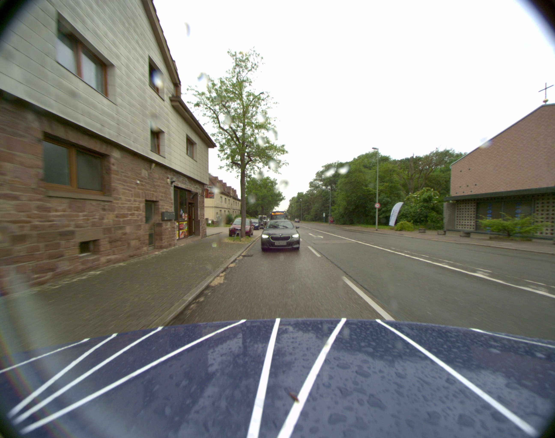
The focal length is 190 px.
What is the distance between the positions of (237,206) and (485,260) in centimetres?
5164

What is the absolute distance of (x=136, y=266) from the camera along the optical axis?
244 inches

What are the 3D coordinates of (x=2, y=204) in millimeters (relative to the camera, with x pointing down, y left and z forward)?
(-290, 4847, 3427)

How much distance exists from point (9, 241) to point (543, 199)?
28.7 metres

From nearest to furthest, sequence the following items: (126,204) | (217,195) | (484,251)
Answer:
1. (126,204)
2. (484,251)
3. (217,195)

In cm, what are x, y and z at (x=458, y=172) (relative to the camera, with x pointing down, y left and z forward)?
(-657, -2433, 2631)

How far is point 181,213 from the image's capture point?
424 inches

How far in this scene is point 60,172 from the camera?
4.62 metres

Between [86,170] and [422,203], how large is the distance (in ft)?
102

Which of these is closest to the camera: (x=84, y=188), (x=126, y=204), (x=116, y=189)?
(x=84, y=188)

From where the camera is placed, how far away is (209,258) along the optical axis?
25.6ft

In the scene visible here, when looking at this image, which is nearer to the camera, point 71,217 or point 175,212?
point 71,217

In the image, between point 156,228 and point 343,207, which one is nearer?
point 156,228

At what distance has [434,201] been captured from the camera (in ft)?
84.9

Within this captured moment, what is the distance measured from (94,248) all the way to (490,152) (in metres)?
35.1

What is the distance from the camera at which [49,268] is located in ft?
13.4

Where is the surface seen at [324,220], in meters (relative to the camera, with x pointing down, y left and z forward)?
(-0.21, -15.66, 66.21)

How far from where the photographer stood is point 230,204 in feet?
149

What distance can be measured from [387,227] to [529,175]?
1334 cm

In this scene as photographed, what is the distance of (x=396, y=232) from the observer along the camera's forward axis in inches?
829

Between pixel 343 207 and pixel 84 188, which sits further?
pixel 343 207

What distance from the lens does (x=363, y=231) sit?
75.5 feet

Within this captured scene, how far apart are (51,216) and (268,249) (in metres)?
6.56
